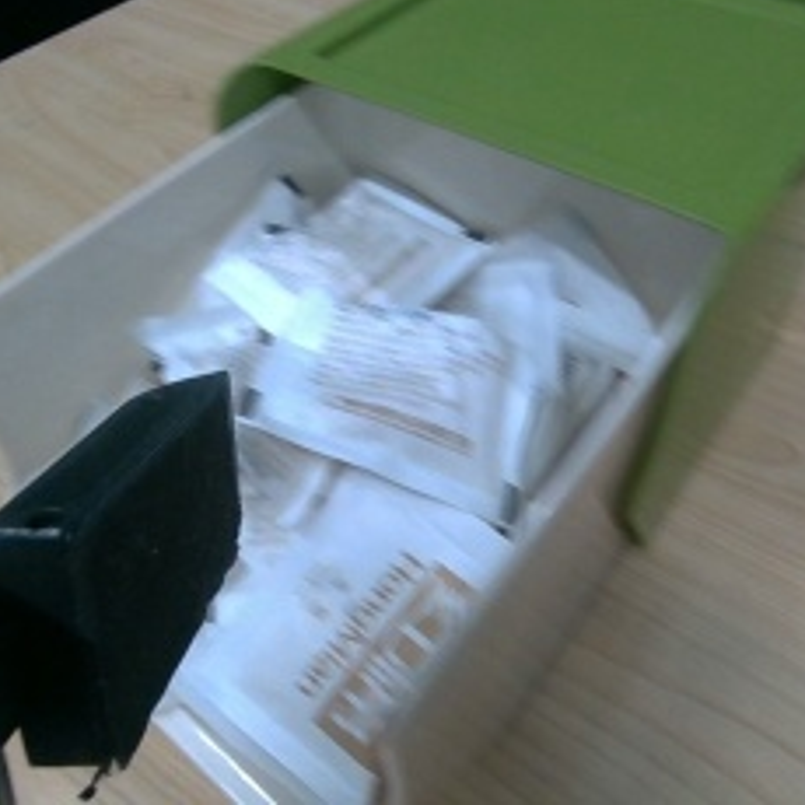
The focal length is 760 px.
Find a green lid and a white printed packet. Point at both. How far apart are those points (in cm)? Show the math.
Green lid: pixel (663, 78), depth ~ 19.7 cm
White printed packet: pixel (379, 383), depth ~ 17.7 cm
Difference in the image plane ~ 10.7 cm
Depth difference = 19.7 - 17.7 = 2.0 cm
Total distance = sqrt(difference in the image plane**2 + depth difference**2) = sqrt(10.7**2 + 2.0**2) = 10.9 cm
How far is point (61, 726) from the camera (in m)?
0.066
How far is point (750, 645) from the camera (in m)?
0.226
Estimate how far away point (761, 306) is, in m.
0.229
